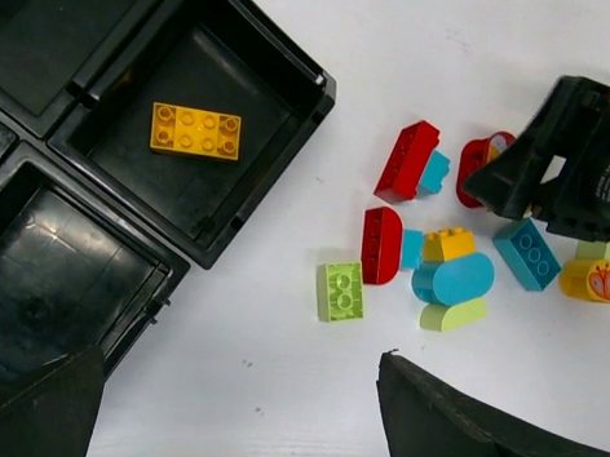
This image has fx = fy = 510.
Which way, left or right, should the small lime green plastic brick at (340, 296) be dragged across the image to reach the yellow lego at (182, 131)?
Left.
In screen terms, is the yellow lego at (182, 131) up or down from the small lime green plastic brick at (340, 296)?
Up.
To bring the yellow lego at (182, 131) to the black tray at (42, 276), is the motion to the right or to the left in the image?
Left.
